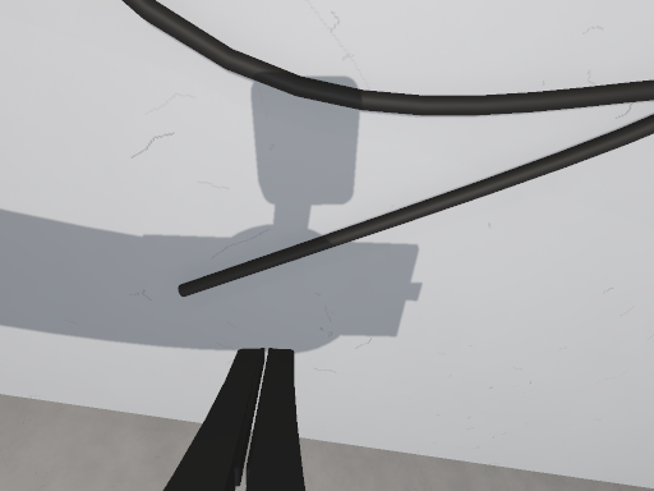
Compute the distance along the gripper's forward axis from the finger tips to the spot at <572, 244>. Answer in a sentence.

Only counting the approach direction, the spot at <572, 244> is forward of the fingertip plane by 0.069 meters.

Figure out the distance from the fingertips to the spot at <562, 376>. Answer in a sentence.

Measured at the fingertips, my distance to the spot at <562, 376> is 0.228 meters.

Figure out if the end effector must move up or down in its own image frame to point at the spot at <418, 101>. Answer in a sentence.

To be aimed dead at the spot at <418, 101>, I should move in my camera view up.

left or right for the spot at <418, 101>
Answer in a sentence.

The spot at <418, 101> lies to the gripper's right.

